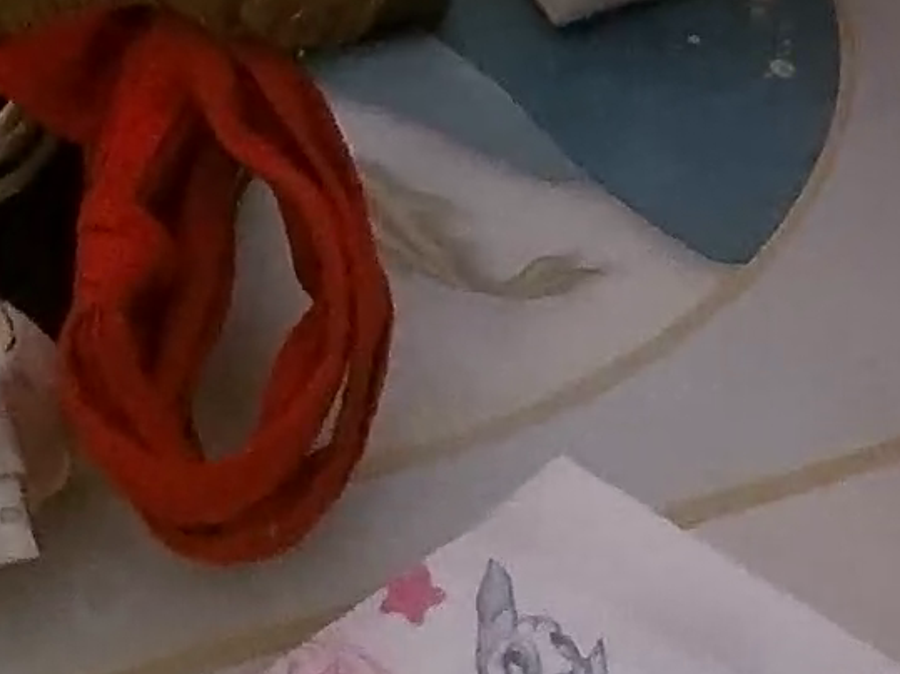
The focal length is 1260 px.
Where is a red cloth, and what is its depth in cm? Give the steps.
Location: (176, 114)
Opposite edges: (69, 316), (369, 224)
Span in pixels = sqrt((369 - 69)^2 + (316 - 224)^2) = 314 px
Physical span: about 4.4 cm
Distance = focal length * physical span / span in pixels = 1260 * 4.4 / 314 = 17.7 cm
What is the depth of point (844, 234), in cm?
21.8
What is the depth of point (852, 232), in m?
0.218
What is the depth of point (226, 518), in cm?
16.6
